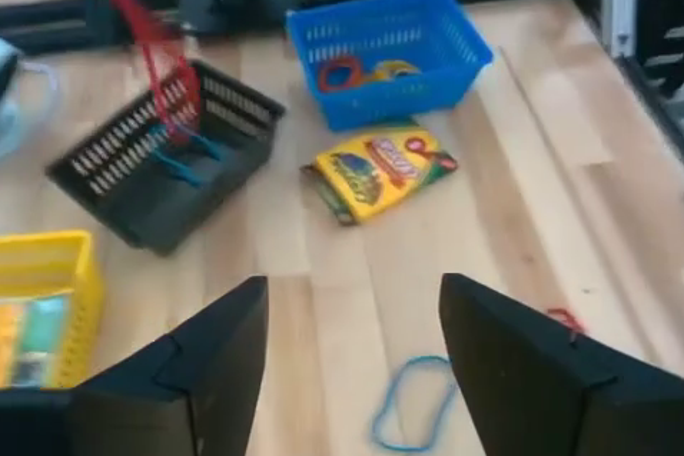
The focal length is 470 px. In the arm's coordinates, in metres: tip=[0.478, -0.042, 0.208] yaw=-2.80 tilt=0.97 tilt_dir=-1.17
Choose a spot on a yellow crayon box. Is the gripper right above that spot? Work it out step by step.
Yellow crayon box: pixel (379, 166)
Spot straight below the gripper: (367, 447)
Error right in the picture ~ 0.023 m
Error up in the picture ~ 0.205 m
Picture right, in the arm's axes = (cos(yaw), sin(yaw)) = (cos(-2.80), sin(-2.80)) = (-0.942, -0.335)
Picture up, in the arm's axes = (-sin(yaw), cos(yaw)) = (0.335, -0.942)
Move = error right * picture right + error up * picture up = 0.023 * (-0.942, -0.335) + 0.205 * (0.335, -0.942) = (0.047, -0.201) m
Target = tip + move = (0.478, -0.042) + (0.047, -0.201) = (0.525, -0.243) m
Distance to move = sqrt(0.047**2 + (-0.201)**2) = 0.206 m
Lined up (within 0.02 m)? 0.206 >= 0.02, so no
